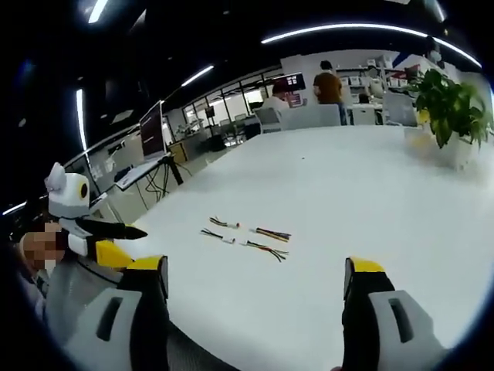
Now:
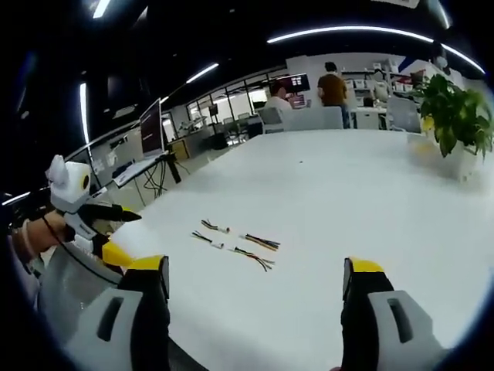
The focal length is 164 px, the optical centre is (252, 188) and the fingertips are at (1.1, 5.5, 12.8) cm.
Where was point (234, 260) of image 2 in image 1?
[245, 253]
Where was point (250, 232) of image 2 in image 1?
[260, 226]
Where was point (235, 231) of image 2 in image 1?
[244, 226]
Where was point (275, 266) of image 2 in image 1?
[288, 256]
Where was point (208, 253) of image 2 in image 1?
[219, 248]
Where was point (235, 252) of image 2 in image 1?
[247, 246]
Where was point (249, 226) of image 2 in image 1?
[258, 221]
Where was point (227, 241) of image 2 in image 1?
[238, 236]
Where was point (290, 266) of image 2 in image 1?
[302, 255]
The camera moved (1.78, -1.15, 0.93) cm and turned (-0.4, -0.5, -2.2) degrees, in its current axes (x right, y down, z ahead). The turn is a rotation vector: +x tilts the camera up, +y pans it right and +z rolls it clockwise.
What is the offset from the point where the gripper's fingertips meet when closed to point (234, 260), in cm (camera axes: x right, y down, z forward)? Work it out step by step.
Match in image 1: (245, 253)
Lens distortion: too large to triangulate
Depth by eye ≈ 25.7 cm
Right of the camera ≈ -3.1 cm
Down from the camera ≈ 12.1 cm
Offset = (right, down, depth) − fingertips = (-3.1, 12.1, 25.7) − (1.1, 5.5, 12.8) = (-4.2, 6.6, 12.9) cm
If I closed now, would that point be between the fingertips? no
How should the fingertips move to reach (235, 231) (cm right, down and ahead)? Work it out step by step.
Match in image 1: (244, 226)
Lens distortion: small
Corrected for the turn = (244, 226) rotated by (0.4, 0.5, 2.2) degrees = (244, 224)
Shift in x = 244 − 235 = 9 px, too small to triangulate
Depth by eye ≈ 32.3 cm
Right of the camera ≈ -3.6 cm
Down from the camera ≈ 8.7 cm
Offset = (right, down, depth) − fingertips = (-3.6, 8.7, 32.3) − (1.1, 5.5, 12.8) = (-4.7, 3.2, 19.5) cm
If I closed now, would that point be between the fingertips? no
